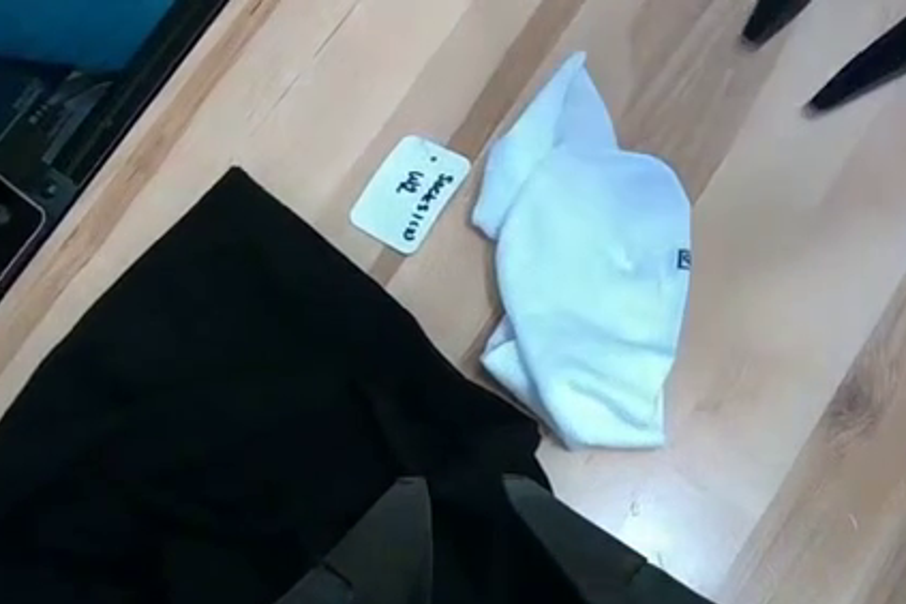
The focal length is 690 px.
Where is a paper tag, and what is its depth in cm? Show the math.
Pixel: (412, 189)
Opposite edges: (379, 239), (440, 145)
Span in pixels = √((440 − 379)² + (239 − 145)²) = 112 px
Actual span ≈ 5.0 cm
Depth = focal length × actual span ÷ span in pixels = 690 × 5.0 ÷ 112 = 30.8 cm
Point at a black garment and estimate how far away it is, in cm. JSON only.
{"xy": [283, 339], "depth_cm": 27.5}
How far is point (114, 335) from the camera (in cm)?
28.4
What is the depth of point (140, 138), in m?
0.310
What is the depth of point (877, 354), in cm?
27.3
